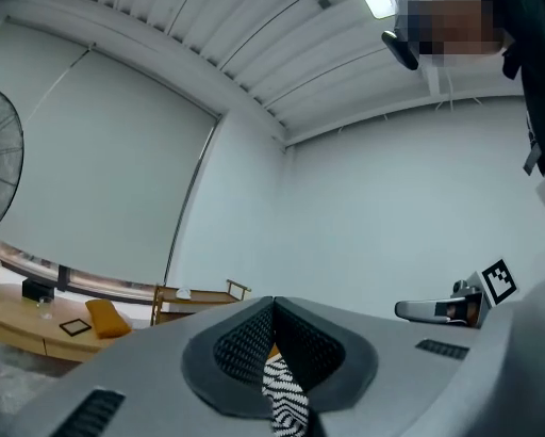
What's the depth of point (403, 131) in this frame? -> 1.30 metres, roughly.
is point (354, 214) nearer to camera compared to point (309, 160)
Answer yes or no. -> yes
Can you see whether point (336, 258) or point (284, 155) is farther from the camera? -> That would be point (284, 155).
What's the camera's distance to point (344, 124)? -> 1.72 metres, roughly.
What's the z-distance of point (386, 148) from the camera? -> Maybe 1.40 metres.
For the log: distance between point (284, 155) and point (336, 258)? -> Looks like 1.65 metres.
